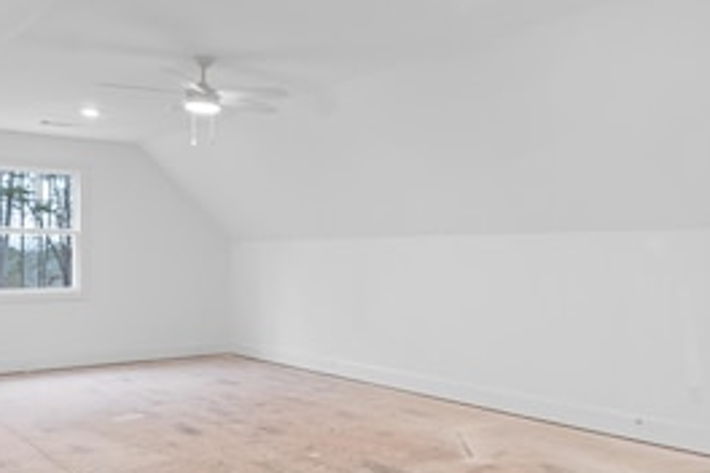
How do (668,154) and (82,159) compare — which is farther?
(82,159)

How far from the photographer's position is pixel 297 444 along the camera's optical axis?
5.22 m

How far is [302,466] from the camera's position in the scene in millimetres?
4663

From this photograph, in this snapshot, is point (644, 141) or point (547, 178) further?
point (547, 178)

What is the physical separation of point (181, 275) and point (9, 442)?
4.55 metres

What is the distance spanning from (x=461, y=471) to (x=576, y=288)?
177 cm

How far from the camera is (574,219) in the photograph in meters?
5.26

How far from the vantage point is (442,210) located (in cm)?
632

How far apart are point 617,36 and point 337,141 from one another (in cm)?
304

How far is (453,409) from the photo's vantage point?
6134 millimetres

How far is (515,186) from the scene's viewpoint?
5424 millimetres

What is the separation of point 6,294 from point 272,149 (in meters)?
3.81

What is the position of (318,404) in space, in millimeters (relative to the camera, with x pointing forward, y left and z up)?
(6641, 261, -1469)

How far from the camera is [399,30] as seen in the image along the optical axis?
4432mm

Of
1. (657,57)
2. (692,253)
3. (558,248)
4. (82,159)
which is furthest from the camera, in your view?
(82,159)

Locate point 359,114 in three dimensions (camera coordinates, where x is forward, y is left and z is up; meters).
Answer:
(5.98, -0.09, 0.93)

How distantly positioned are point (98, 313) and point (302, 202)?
10.6ft

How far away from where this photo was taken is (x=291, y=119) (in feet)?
21.8

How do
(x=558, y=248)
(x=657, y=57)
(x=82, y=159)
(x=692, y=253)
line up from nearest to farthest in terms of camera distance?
(x=657, y=57)
(x=692, y=253)
(x=558, y=248)
(x=82, y=159)

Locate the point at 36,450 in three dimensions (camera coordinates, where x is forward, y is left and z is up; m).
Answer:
(5.42, 2.00, -1.42)

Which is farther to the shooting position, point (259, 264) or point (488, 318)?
point (259, 264)

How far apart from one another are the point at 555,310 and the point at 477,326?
91 centimetres

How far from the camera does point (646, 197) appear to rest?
4.60m
